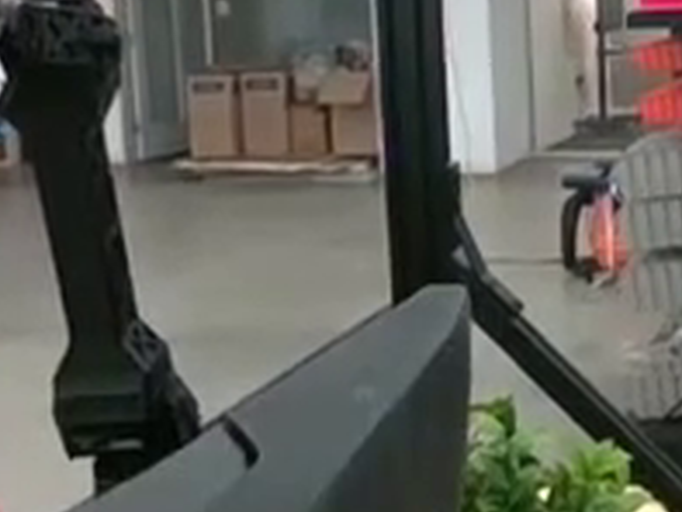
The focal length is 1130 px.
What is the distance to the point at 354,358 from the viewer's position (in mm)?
89

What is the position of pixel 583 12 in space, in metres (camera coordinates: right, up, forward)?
(1.195, 1.203, 5.344)

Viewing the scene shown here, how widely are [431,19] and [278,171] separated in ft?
17.422

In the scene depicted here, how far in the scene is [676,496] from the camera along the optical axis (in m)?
0.706

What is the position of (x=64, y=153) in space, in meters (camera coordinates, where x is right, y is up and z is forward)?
(-0.177, 0.070, 0.787)

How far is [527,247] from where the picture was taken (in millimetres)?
4622

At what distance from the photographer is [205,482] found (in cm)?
7.0

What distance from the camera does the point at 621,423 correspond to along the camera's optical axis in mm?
707

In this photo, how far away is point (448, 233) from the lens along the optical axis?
2.404 ft

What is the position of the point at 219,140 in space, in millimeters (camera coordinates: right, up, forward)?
(-589, 607, 5963)

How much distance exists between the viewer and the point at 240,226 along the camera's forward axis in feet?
17.667

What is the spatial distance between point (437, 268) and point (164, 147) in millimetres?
5467

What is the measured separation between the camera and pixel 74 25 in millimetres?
752

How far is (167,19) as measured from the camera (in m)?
5.927
